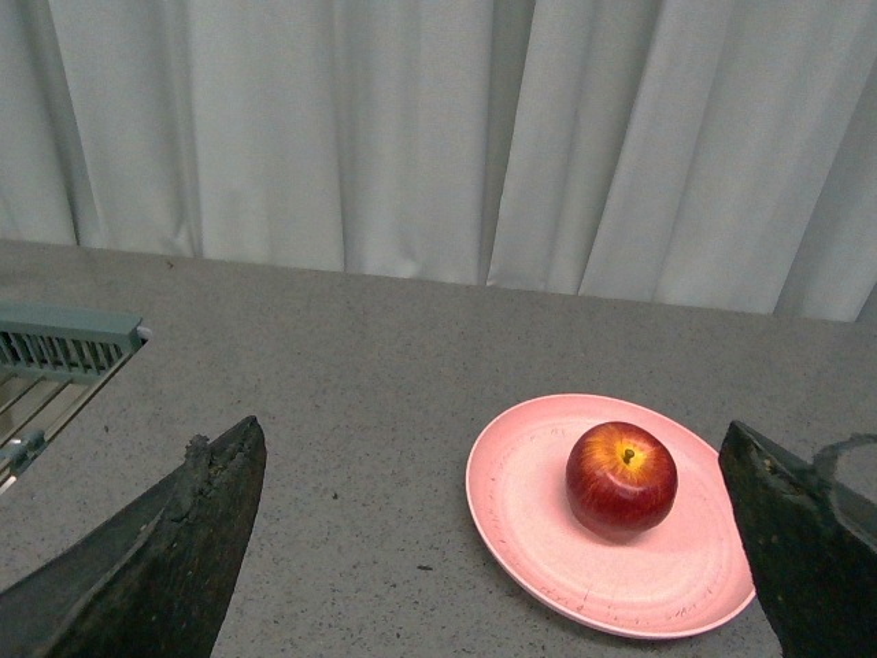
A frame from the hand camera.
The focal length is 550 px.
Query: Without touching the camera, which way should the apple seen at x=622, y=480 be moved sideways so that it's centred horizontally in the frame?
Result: Left.
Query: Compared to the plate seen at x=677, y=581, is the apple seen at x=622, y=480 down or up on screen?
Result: Up.
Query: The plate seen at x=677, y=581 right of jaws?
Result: Yep.
